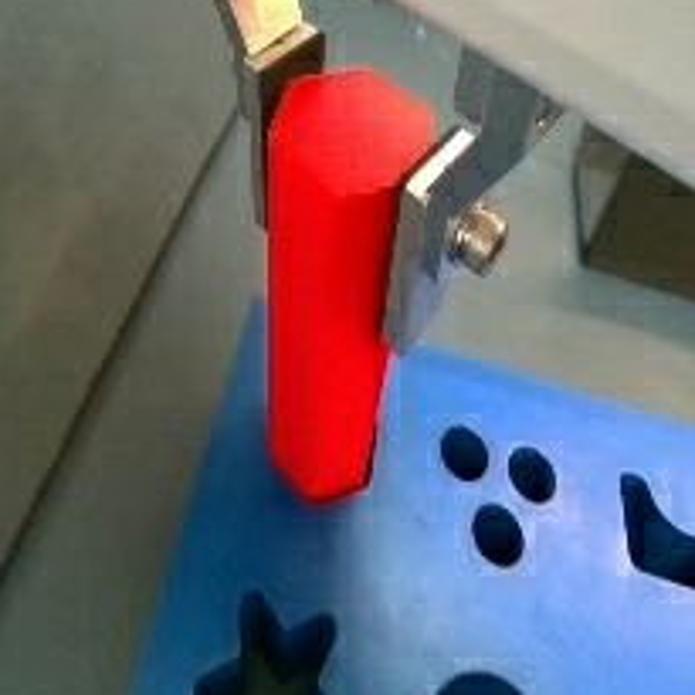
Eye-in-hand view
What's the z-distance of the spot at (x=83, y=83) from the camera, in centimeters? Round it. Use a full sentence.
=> The depth of the spot at (x=83, y=83) is 27 cm.
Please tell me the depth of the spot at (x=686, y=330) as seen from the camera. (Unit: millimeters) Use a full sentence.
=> The spot at (x=686, y=330) is at a depth of 341 mm.
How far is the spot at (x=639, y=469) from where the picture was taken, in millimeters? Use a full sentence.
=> Relative to the camera, the spot at (x=639, y=469) sits at a depth of 211 mm.
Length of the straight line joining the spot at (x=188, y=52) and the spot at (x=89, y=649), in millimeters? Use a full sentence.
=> The estimated distance from the spot at (x=89, y=649) to the spot at (x=188, y=52) is 283 mm.
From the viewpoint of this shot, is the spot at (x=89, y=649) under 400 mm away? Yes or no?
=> Yes.
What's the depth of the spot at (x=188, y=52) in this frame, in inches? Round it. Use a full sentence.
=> The z-distance from the camera to the spot at (x=188, y=52) is 14 in.
